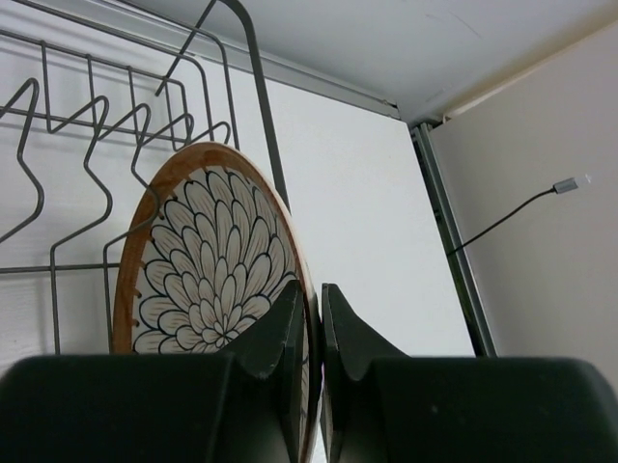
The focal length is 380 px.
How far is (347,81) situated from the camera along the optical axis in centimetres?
63.5

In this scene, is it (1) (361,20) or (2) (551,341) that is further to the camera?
(2) (551,341)

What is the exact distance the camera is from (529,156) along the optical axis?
0.728 metres

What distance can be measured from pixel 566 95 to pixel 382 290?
52.6 cm

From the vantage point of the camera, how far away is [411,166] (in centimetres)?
65.0

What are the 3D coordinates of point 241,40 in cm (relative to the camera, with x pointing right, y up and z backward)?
(-9.2, 24.5, -47.1)

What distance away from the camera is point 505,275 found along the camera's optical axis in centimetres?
76.8

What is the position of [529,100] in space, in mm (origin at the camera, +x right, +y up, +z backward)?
(412, 261, -725)

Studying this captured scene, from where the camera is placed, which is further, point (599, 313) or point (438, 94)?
point (438, 94)

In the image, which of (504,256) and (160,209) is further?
(504,256)

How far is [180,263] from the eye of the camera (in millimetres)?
220

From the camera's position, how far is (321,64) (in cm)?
57.7

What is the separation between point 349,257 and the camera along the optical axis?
18.52 inches

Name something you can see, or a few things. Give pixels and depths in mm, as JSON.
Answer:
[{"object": "upright plate", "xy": [203, 260], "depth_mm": 208}]

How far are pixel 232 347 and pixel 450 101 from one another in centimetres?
85.5

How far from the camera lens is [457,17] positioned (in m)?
0.560

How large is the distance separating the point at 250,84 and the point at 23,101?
0.761 feet

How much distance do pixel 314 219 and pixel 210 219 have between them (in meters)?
0.255
